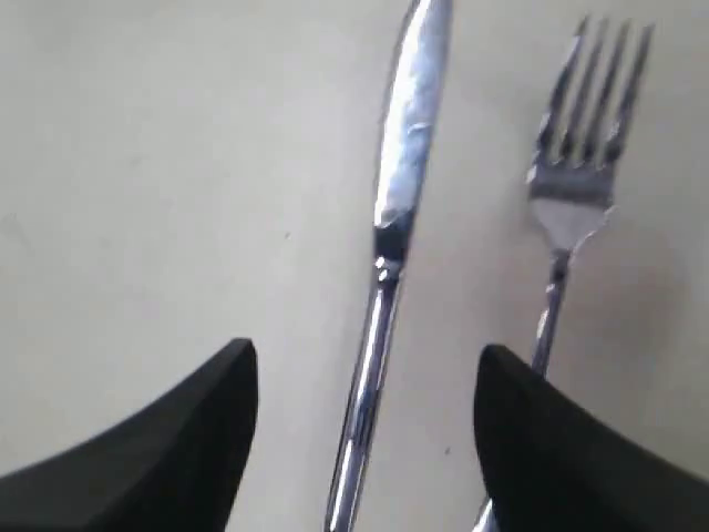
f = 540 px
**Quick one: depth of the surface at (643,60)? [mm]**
Roughly 167 mm.

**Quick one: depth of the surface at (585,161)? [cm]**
It's roughly 17.3 cm from the lens.

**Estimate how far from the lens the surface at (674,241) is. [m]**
About 0.172 m.

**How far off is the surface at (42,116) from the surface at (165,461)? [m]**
My estimate is 0.183 m.

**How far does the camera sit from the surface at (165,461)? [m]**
0.069 m.

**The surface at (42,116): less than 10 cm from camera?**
no

